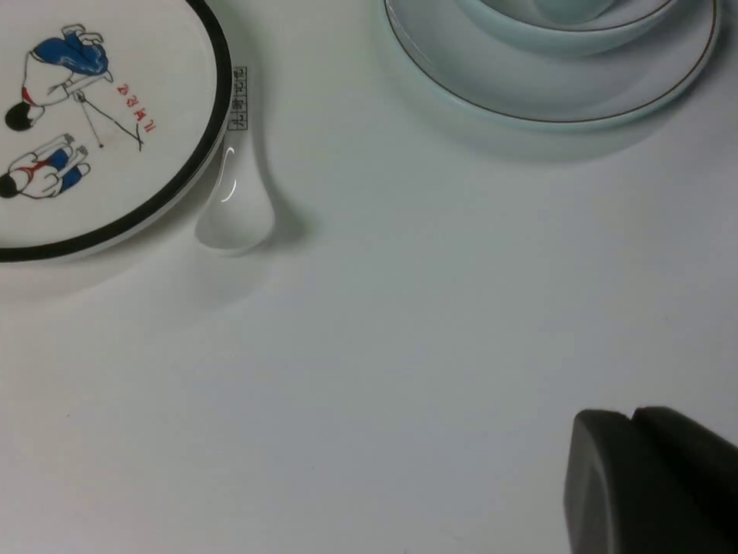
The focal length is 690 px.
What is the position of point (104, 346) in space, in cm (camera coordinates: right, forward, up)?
(-12.1, 31.6, -3.2)

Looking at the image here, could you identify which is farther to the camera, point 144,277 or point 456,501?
point 144,277

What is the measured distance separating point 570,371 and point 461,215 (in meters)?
0.090

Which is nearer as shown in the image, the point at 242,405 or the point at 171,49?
the point at 242,405

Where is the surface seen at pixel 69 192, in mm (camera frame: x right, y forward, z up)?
(-147, 340, 41)

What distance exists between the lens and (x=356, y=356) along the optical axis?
1.029 feet

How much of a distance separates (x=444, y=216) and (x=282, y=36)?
141 mm

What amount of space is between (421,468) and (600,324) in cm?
10.6

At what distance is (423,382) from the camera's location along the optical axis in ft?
1.014

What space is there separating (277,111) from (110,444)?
0.608ft

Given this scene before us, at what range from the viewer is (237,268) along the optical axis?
13.05 inches

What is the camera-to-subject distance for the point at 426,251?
0.335m

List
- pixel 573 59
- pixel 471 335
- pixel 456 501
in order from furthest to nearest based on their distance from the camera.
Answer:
pixel 573 59 > pixel 471 335 > pixel 456 501

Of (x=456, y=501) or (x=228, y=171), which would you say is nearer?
(x=456, y=501)

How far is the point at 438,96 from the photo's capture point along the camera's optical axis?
37.0cm

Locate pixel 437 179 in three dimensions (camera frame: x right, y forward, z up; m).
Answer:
(0.035, 0.351, 0.049)

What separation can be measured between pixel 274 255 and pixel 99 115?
0.121 m

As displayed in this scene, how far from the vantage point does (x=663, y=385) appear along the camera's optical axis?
0.309m

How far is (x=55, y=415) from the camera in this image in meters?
0.303

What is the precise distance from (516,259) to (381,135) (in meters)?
0.096

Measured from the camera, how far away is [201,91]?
1.165ft

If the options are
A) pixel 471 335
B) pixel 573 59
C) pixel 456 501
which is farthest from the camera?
pixel 573 59

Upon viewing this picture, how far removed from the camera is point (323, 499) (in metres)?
0.289
